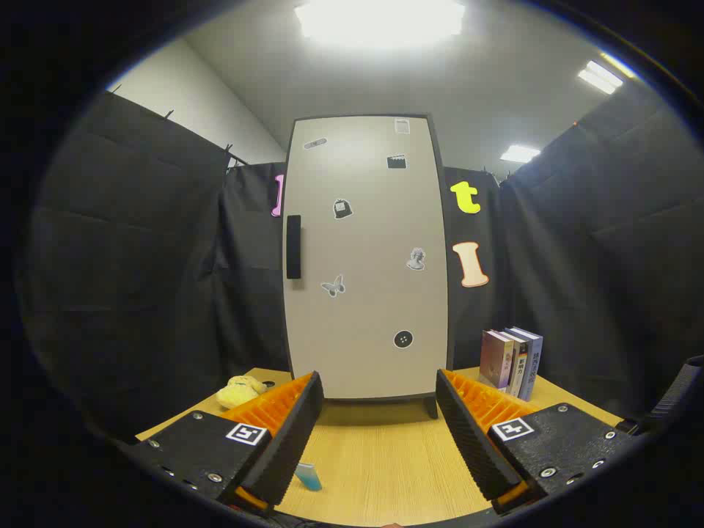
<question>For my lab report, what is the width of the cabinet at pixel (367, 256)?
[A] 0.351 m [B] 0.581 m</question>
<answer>A</answer>
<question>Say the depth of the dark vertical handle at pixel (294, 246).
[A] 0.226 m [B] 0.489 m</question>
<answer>B</answer>
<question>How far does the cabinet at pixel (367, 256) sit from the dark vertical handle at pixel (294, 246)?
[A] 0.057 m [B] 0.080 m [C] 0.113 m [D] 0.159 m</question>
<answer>D</answer>
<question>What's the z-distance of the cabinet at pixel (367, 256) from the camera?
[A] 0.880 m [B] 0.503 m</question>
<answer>B</answer>
